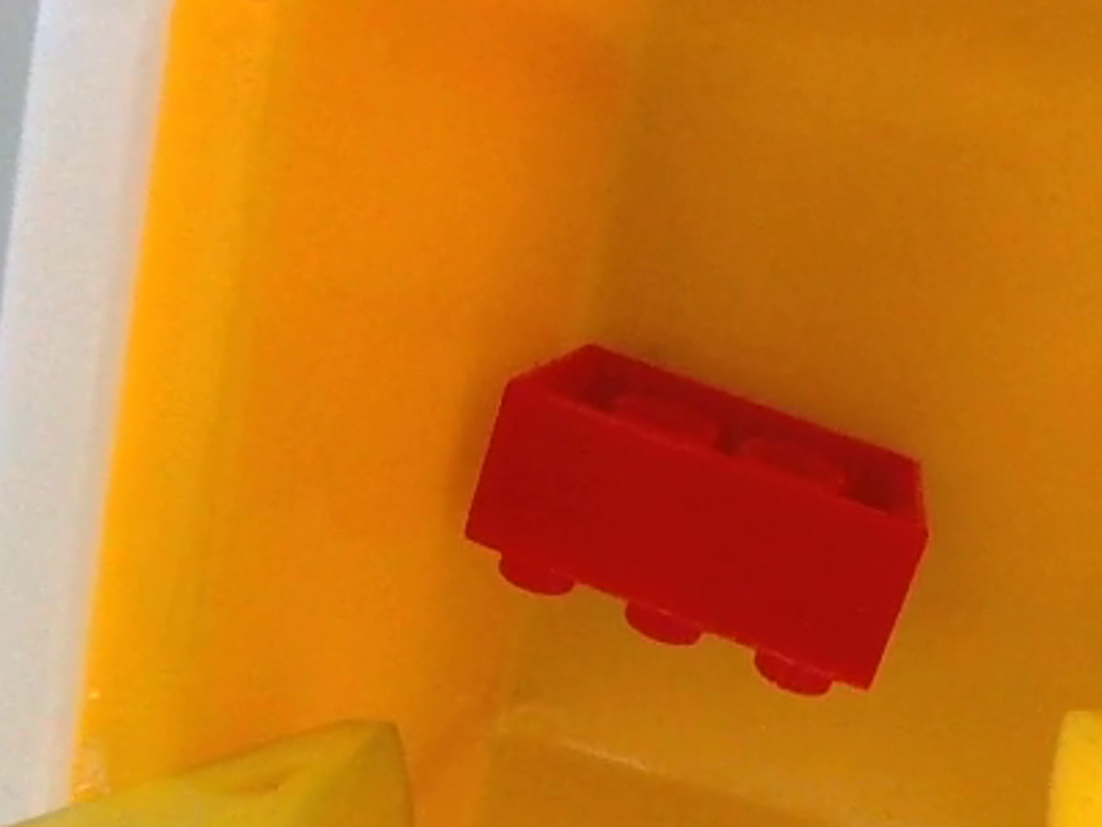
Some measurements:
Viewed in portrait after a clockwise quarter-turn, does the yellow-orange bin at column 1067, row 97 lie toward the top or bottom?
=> bottom
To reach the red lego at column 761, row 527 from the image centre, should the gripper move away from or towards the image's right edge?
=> towards
